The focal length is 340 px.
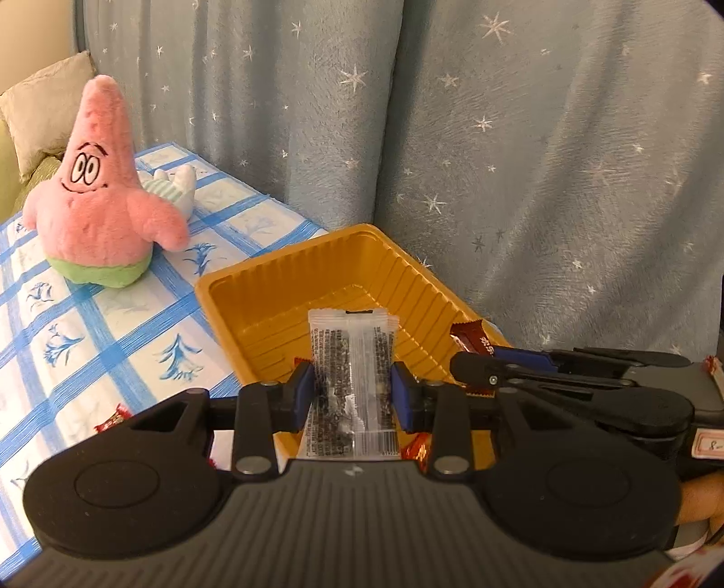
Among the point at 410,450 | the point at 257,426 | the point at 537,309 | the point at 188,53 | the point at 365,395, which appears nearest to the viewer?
the point at 257,426

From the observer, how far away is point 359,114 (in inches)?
13.50

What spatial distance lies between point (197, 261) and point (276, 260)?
0.466 ft

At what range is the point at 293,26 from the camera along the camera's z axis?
42.5 cm

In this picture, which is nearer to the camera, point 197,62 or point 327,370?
point 327,370

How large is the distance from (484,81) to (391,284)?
0.866 feet

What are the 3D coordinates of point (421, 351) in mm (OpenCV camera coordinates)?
(74, 70, 348)

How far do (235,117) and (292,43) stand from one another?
182 mm

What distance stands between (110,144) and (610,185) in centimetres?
52.1

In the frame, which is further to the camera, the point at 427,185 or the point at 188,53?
the point at 188,53

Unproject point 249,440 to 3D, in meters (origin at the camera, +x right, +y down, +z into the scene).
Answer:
(-0.024, 0.035, 0.069)

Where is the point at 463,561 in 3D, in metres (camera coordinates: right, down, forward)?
(0.017, 0.041, 0.036)

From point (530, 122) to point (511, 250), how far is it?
15.0 cm

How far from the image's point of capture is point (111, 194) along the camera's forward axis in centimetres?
27.7

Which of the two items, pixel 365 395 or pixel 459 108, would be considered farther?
pixel 459 108

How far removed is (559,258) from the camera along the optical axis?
0.34 m

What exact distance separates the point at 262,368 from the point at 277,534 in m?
0.28

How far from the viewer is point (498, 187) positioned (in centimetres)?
37.4

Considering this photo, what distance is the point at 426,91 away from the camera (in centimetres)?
35.2

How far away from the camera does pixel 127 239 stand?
295mm

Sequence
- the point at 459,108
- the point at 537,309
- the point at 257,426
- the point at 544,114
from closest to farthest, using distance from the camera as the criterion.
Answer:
the point at 257,426, the point at 544,114, the point at 459,108, the point at 537,309

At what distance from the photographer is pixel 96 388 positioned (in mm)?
252

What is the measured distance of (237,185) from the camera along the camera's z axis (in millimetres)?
543
